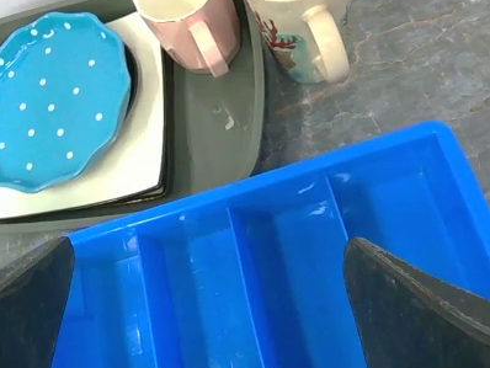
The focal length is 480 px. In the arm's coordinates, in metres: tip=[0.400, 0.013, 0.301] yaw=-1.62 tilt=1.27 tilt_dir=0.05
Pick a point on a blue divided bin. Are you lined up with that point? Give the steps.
Blue divided bin: pixel (208, 357)
Spot straight below the gripper: (311, 327)
Gap right in the picture: about -0.089 m
Gap up in the picture: about -0.021 m
Picture right, in the arm's axes = (cos(yaw), sin(yaw)) = (cos(-1.62), sin(-1.62)) = (-0.049, -0.999)
Picture up, in the arm's axes = (-sin(yaw), cos(yaw)) = (0.999, -0.049)
Move = gap right * picture right + gap up * picture up = -0.089 * (-0.049, -0.999) + (-0.021) * (0.999, -0.049) = (-0.017, 0.090) m
Goal = tip + move = (0.400, 0.013) + (-0.017, 0.090) = (0.383, 0.103) m
Length of the move = sqrt((-0.017)^2 + 0.090^2) = 0.092 m
Lined up (within 0.02 m)? 0.092 >= 0.02, so no
